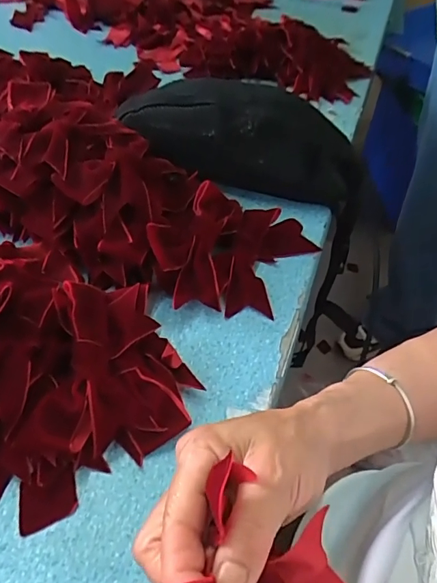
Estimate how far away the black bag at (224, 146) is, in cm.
49.9
